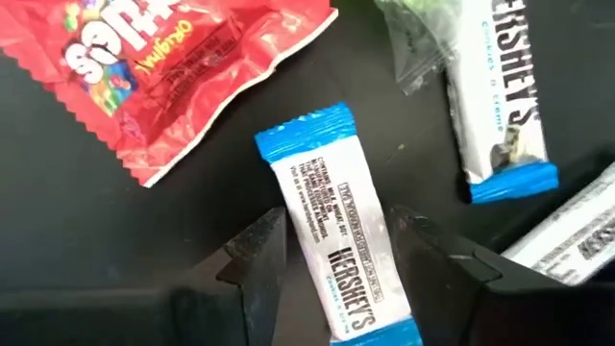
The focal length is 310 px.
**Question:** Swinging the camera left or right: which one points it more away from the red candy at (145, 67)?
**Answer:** Right.

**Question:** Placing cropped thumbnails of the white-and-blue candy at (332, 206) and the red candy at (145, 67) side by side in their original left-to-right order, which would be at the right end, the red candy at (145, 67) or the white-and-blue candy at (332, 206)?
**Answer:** The white-and-blue candy.

